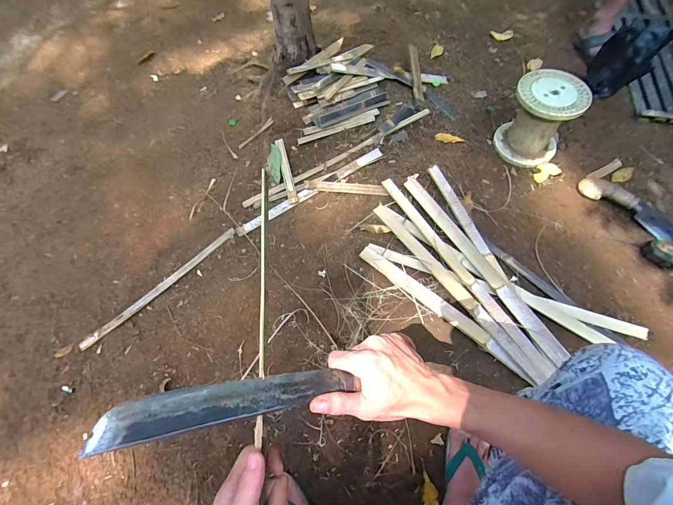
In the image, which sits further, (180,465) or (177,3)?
(177,3)

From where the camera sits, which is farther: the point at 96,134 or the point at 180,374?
the point at 96,134

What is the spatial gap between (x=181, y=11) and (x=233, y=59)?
72.1cm

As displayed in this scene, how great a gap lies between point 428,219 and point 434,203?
47 mm

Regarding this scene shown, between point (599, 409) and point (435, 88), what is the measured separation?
121.9cm

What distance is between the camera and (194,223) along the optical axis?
3.270 ft

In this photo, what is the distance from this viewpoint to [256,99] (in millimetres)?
1167

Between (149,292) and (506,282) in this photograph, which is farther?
(149,292)

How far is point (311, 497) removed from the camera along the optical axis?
0.650 m

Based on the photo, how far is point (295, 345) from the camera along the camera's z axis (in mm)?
809

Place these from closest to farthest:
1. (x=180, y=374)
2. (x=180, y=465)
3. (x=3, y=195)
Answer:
(x=180, y=465) → (x=180, y=374) → (x=3, y=195)

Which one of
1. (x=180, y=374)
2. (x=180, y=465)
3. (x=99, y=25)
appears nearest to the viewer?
(x=180, y=465)

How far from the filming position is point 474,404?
0.334 m

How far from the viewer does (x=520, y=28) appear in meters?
1.539

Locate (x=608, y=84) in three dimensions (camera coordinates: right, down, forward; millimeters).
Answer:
(1044, -643, 1229)

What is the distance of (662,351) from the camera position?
2.402 feet

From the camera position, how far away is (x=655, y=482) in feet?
0.824

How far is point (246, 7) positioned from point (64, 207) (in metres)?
1.322

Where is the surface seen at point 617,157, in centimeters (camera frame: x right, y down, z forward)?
(97.7, -32.8, 110.3)

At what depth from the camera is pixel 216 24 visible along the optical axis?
1627mm

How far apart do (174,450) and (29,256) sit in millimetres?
756

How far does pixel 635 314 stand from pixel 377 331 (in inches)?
25.40

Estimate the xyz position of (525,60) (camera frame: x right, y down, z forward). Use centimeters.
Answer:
(83.4, -84.2, 143.1)
